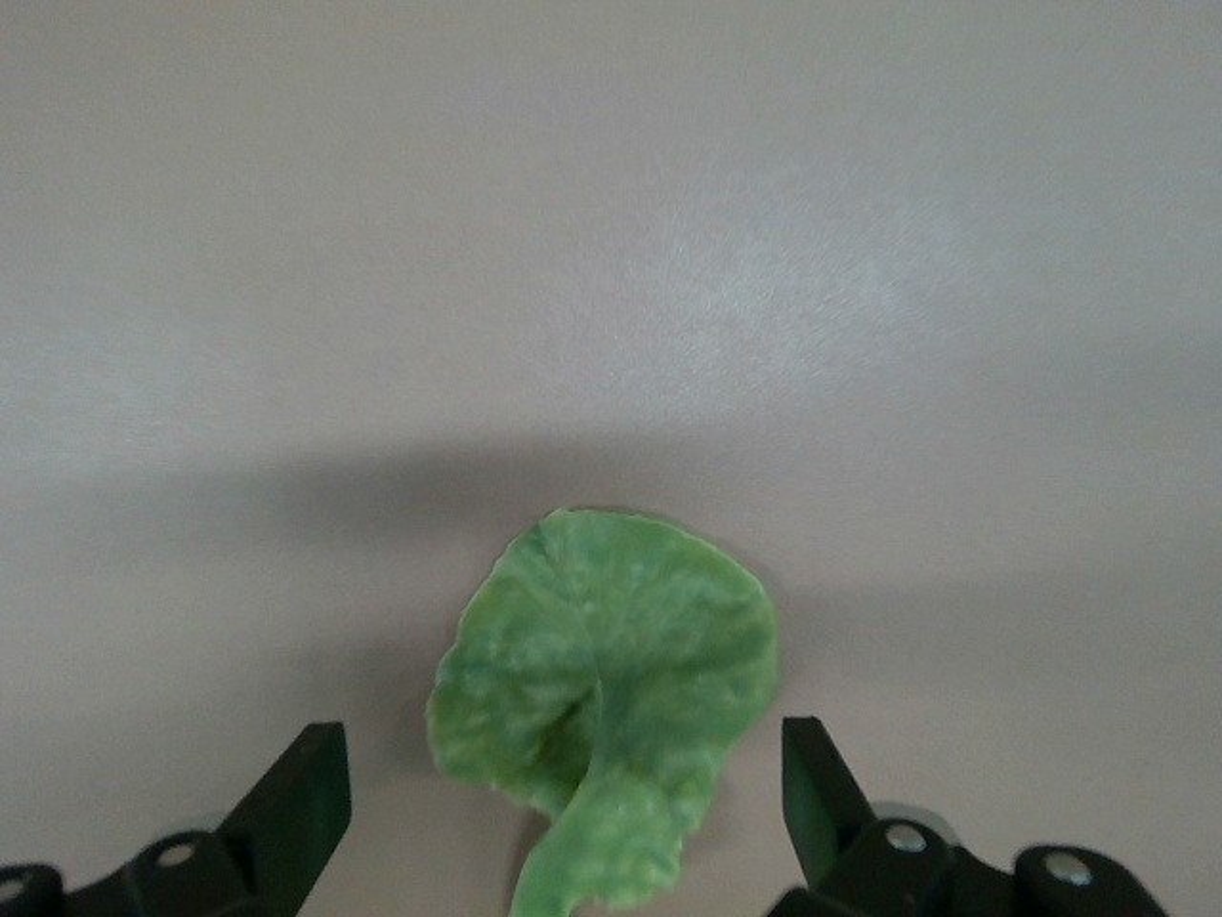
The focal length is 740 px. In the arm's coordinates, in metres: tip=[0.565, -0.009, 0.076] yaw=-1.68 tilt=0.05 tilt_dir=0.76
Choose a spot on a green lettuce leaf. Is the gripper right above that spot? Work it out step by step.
Green lettuce leaf: at (604, 677)
Where the gripper would land: (587, 627)
Gap right in the image ≈ 0.005 m
Gap up in the image ≈ -0.017 m
Image right, in the arm's axes = (cos(yaw), sin(yaw)) = (cos(-1.68), sin(-1.68)) = (-0.109, -0.994)
Image up, in the arm's axes = (-sin(yaw), cos(yaw)) = (0.994, -0.109)
Move = gap right × image right + gap up × image up = 0.005 × (-0.109, -0.994) + (-0.017) × (0.994, -0.109) = (-0.017, -0.003) m
Target = tip + move = (0.565, -0.009) + (-0.017, -0.003) = (0.548, -0.012) m
Distance to move = √((-0.017)² + (-0.003)²) = 0.017 m
Lined up (within 0.02 m)? 0.017 < 0.02, so yes
